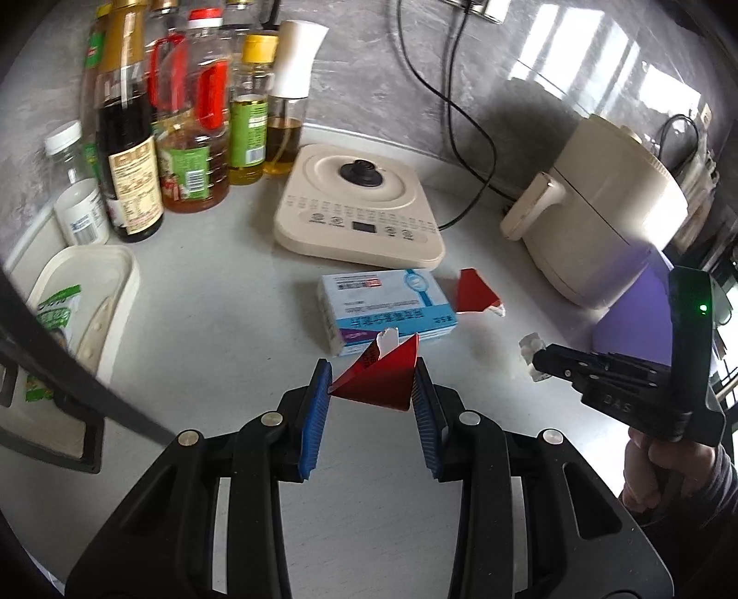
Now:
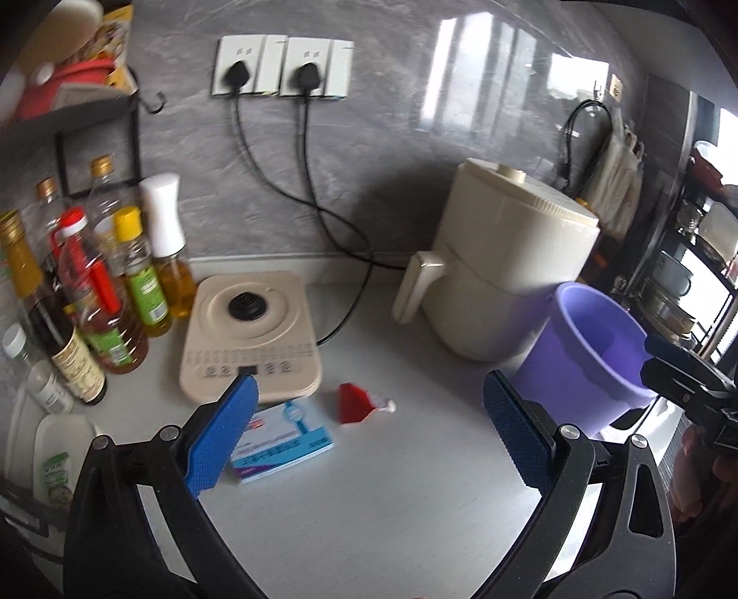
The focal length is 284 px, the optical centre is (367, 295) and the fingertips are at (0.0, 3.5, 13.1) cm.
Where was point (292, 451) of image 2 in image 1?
[414, 322]
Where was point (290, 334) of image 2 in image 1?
[410, 208]
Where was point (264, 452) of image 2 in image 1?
[381, 316]
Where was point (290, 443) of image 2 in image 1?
[411, 313]
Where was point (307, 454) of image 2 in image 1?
[431, 329]
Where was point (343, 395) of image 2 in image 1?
[463, 281]
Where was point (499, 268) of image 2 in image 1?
[615, 208]
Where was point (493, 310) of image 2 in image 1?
[599, 248]
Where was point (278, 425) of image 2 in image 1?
[398, 290]
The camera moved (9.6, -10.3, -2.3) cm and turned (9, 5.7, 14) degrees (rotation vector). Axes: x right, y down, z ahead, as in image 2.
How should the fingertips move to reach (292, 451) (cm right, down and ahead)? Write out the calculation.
Same point in image 1: (414, 322)
Lens distortion: too large to triangulate
Depth ≈ 23.7 cm
Right of the camera ≈ -7.3 cm
Down from the camera ≈ 15.0 cm
From the fingertips = (right, down, depth) − fingertips = (-7.3, 15.0, 23.7) − (0.0, 3.5, 13.1) = (-7.3, 11.5, 10.6) cm
Would closing now pinch that exact spot? no
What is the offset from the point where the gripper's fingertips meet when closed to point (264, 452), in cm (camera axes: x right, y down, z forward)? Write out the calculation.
Same point in image 1: (381, 316)
Lens distortion: too large to triangulate
Depth ≈ 22.8 cm
Right of the camera ≈ -9.8 cm
Down from the camera ≈ 15.0 cm
From the fingertips = (right, down, depth) − fingertips = (-9.8, 15.0, 22.8) − (0.0, 3.5, 13.1) = (-9.8, 11.5, 9.7) cm
Would closing now pinch that exact spot? no
